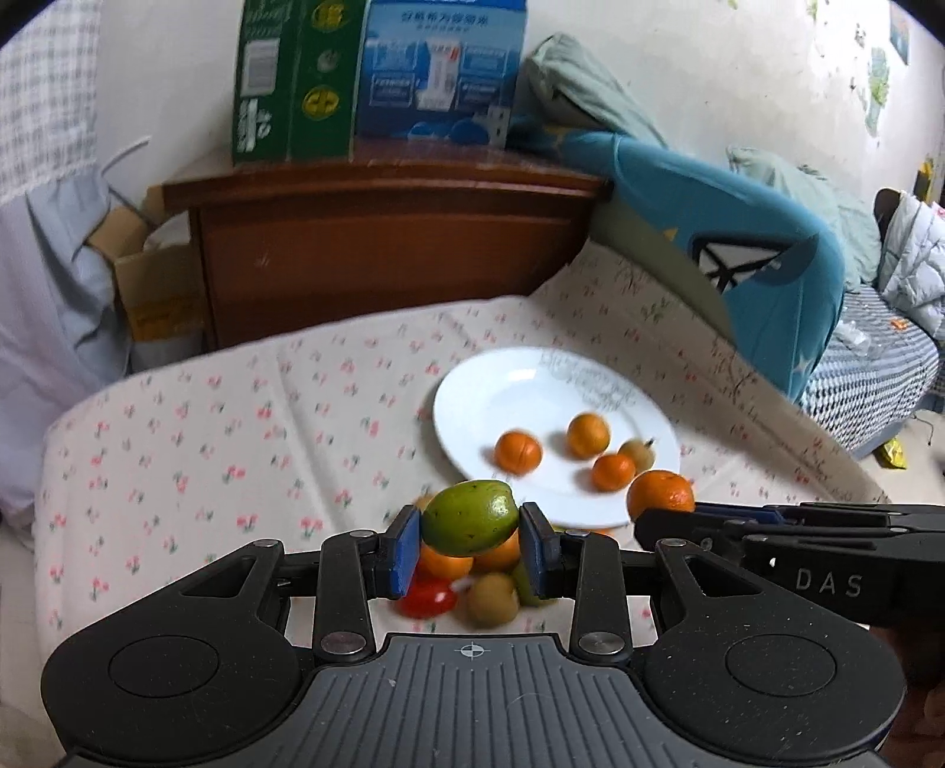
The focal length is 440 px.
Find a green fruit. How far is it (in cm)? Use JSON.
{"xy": [467, 518], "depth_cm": 13.9}
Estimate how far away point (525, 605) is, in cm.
23.4
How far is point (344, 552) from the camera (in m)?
0.091
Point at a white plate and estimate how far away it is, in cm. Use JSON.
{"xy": [533, 390], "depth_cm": 39.1}
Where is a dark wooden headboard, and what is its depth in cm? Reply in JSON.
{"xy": [411, 222], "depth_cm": 43.0}
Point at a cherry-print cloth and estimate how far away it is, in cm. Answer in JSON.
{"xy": [300, 438], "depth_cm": 30.9}
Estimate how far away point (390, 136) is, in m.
0.575
